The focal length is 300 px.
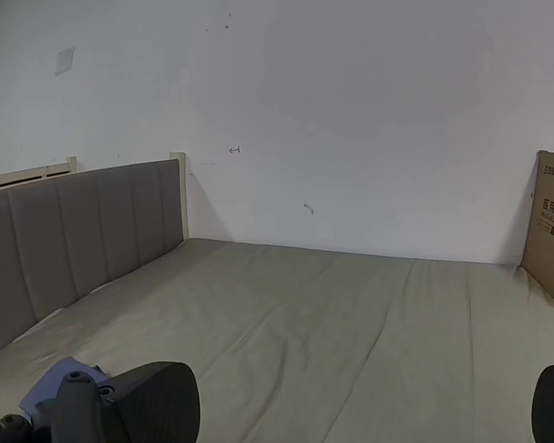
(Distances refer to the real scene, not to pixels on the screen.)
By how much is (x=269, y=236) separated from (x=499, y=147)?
1.020 m

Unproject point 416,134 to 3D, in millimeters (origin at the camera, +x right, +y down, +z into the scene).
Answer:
(511, -337, 1012)

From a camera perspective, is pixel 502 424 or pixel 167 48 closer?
pixel 502 424

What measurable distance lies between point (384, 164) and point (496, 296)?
63.2cm

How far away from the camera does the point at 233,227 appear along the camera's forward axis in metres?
1.350

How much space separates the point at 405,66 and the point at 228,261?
0.990 meters

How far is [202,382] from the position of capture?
20.40 inches

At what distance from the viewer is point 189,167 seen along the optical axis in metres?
1.354

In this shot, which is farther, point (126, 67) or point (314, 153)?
point (126, 67)

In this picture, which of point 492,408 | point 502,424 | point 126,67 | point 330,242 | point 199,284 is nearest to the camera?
point 502,424

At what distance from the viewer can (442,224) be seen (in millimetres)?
1053

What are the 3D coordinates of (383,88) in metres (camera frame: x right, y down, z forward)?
(0.379, -0.510, 1.014)

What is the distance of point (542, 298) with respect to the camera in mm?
669

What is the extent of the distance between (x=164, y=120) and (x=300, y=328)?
114.5 cm

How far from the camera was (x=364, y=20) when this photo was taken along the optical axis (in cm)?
97.3

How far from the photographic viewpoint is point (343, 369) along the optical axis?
0.534 metres

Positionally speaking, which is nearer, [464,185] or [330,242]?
[464,185]

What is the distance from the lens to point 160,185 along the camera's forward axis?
119.5cm

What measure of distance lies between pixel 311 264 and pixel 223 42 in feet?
3.318

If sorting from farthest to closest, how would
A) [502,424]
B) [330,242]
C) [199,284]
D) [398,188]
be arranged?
1. [330,242]
2. [398,188]
3. [199,284]
4. [502,424]

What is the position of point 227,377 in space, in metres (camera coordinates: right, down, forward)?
(-0.110, 0.293, 0.535)

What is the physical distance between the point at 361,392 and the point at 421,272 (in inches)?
24.52

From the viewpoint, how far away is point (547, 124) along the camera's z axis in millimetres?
804
